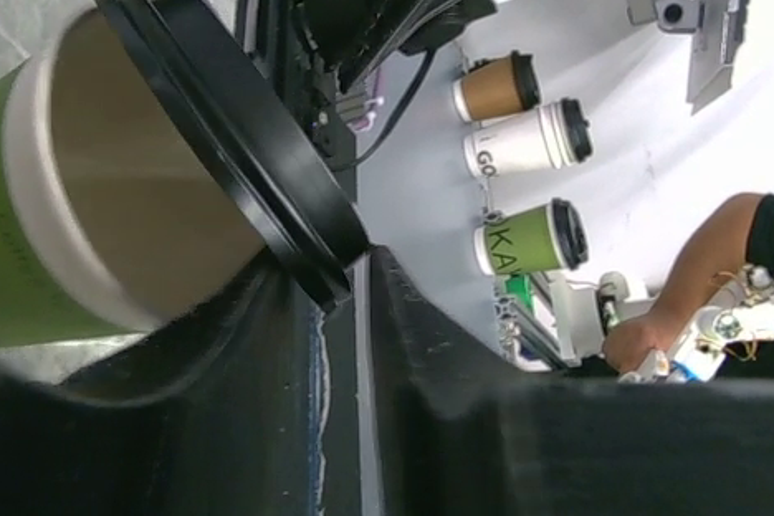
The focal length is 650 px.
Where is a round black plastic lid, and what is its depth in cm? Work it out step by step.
Position in the image: (578, 126)
Edge pixels: (570, 99), (585, 159)
Size in the image = sqrt((585 - 570)^2 + (159 - 99)^2) = 62 px
Actual size: about 7.8 cm
Distance = focal length * actual size / size in the image = 650 * 7.8 / 62 = 81.8 cm
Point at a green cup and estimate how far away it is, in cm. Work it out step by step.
Position in the image: (541, 240)
Edge pixels: (479, 262), (583, 227)
Size in the image = sqrt((583 - 479)^2 + (262 - 227)^2) = 110 px
Actual size: about 13.1 cm
Distance = focal length * actual size / size in the image = 650 * 13.1 / 110 = 77.4 cm
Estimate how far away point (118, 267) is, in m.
0.127
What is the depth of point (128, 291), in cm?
12.9
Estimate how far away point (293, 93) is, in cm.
44.6
